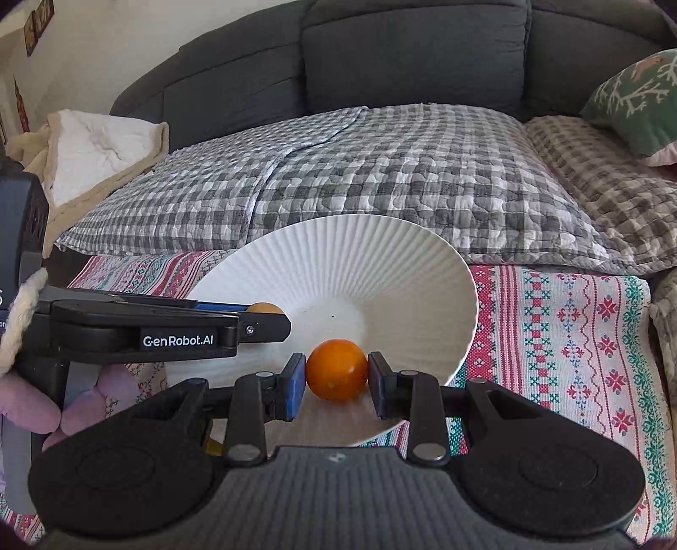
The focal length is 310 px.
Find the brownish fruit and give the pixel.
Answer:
[265,308]

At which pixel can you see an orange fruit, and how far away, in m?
[337, 370], 0.133 m

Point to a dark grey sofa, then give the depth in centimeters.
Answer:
[402,55], 55.3 centimeters

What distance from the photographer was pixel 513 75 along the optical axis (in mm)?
480

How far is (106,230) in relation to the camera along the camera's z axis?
478 millimetres

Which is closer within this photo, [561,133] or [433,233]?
[433,233]

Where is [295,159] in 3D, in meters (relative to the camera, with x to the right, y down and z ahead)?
(-0.053, -0.166, 0.385)

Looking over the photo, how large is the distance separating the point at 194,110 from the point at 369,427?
1065 millimetres

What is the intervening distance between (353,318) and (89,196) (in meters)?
1.003

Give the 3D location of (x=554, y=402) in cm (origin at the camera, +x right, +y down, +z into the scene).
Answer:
(12.5, 6.6, 13.9)

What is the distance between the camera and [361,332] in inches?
8.46

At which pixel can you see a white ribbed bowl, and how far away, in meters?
(360, 262), 0.249 meters

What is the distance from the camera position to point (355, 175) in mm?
307

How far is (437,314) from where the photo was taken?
182mm

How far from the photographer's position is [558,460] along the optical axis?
44mm

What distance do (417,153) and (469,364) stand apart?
237 mm

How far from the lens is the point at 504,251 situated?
0.216m

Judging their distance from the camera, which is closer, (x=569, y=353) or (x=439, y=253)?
(x=569, y=353)

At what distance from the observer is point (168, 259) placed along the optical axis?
35.6cm

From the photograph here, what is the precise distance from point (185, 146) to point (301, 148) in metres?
0.697
